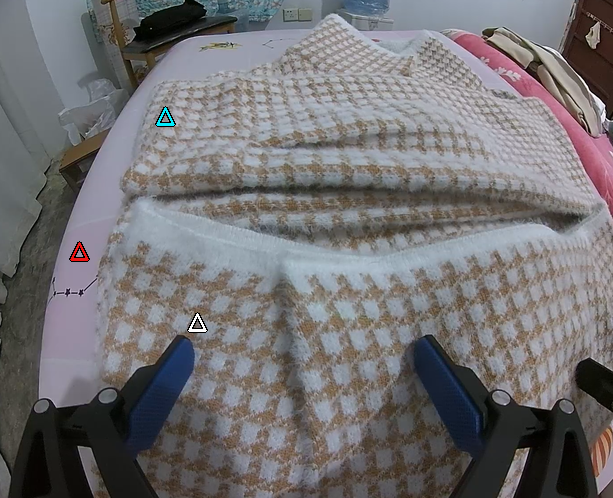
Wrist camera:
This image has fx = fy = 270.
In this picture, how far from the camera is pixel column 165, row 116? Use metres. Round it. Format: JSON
{"value_m": 0.15}
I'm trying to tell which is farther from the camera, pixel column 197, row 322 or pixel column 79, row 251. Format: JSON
{"value": "pixel column 79, row 251"}
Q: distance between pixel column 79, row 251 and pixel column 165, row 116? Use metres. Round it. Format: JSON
{"value_m": 0.11}
